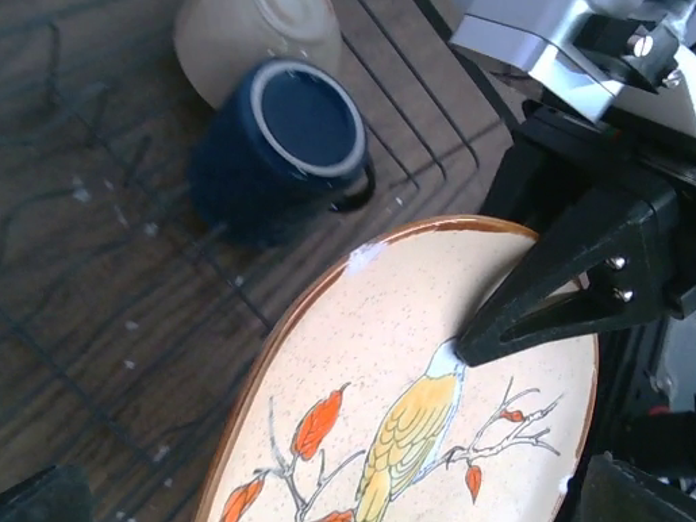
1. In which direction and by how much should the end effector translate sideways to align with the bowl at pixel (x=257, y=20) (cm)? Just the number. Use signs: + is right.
-4.6
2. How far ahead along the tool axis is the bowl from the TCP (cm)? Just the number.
28.7
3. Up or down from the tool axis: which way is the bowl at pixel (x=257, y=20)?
up
